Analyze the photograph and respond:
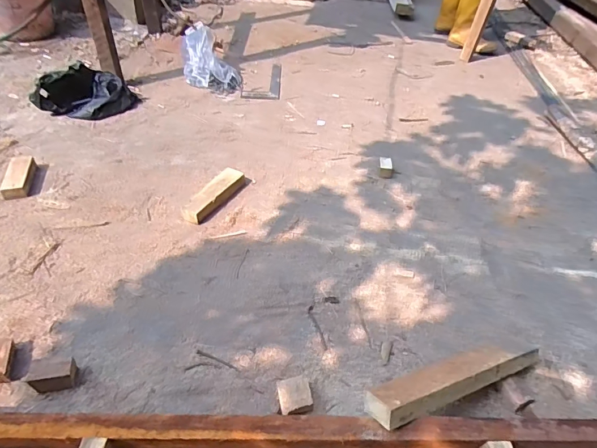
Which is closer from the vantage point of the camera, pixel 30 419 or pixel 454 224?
pixel 30 419

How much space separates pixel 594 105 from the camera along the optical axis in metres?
1.704

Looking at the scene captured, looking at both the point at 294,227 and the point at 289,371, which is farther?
the point at 294,227

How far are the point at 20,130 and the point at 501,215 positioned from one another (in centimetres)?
151.3

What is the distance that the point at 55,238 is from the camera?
0.961 meters

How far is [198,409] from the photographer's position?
71.9cm

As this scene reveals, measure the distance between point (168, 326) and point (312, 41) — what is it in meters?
1.691

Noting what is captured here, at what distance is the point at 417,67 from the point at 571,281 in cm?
119.0

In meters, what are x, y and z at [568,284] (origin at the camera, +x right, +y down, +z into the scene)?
(0.685, 0.153, 1.009)

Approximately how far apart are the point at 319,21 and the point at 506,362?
6.549 ft

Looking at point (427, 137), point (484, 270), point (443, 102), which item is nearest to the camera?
point (484, 270)

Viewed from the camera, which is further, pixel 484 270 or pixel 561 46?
pixel 561 46

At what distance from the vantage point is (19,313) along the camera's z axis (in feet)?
2.685

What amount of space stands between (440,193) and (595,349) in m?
0.547

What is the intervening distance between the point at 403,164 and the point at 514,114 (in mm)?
617

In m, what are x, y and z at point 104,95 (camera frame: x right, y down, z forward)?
(-0.668, -0.442, 1.371)

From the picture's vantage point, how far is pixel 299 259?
0.982 metres

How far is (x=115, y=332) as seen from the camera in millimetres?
809

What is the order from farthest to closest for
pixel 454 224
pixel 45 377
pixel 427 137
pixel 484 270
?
pixel 427 137 > pixel 454 224 > pixel 484 270 > pixel 45 377

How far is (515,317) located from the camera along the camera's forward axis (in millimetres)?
927

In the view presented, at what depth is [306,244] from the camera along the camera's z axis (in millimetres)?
1022

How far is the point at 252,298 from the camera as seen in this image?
897mm

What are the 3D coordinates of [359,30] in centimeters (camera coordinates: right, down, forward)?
(32.7, -102.8, 211.8)
